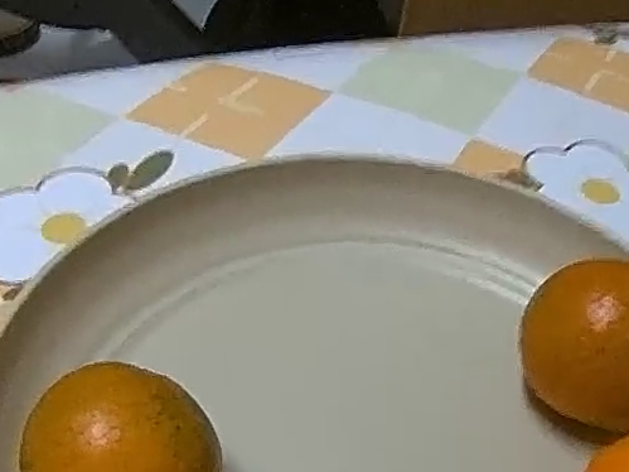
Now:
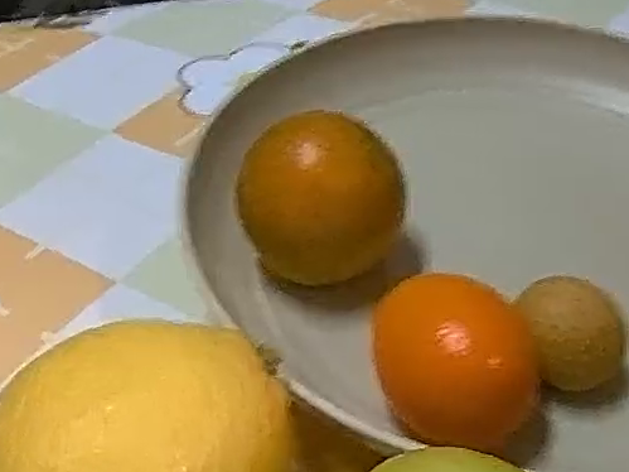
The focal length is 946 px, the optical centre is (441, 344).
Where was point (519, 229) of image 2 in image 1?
[362, 457]
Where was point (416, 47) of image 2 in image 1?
[246, 200]
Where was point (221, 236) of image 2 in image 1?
out of view
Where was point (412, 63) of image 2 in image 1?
[241, 221]
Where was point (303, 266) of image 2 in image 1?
out of view
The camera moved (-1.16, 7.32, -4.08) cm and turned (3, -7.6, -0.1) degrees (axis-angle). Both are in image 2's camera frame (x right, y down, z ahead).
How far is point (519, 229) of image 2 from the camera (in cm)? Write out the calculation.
Same point in image 1: (362, 457)
Lens distortion: small
Corrected for the turn = (362, 457) rotated by (-3, 7.6, 0.1) degrees = (487, 507)
Shift in y = 507 − 229 = 278 px
Pixels from centre = 507 − 344 = 163 px
Depth = (focal length × move down − pixels from centre × move ahead) / shift = (946 × 7.32 − 163 × (-4.08)) / 278 = (6924.72 − (-665.04)) / 278 = 7589.76 / 278 = 27.3 cm
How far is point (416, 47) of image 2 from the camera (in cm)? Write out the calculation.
Same point in image 1: (246, 200)
Lens distortion: too large to triangulate
Depth ≈ 30.6 cm
